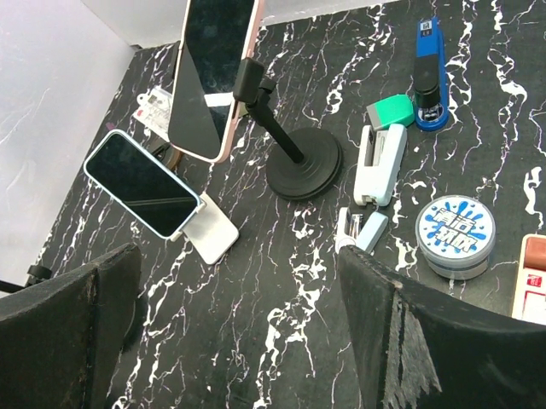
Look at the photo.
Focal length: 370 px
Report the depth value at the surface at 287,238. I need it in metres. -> about 0.491 metres
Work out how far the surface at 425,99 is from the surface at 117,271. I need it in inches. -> about 15.7 inches
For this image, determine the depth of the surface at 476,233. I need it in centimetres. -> about 32.5 centimetres
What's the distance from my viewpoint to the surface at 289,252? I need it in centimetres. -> about 48.0 centimetres
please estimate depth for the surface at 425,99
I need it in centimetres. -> about 42.1 centimetres
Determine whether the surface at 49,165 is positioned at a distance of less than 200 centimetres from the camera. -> yes
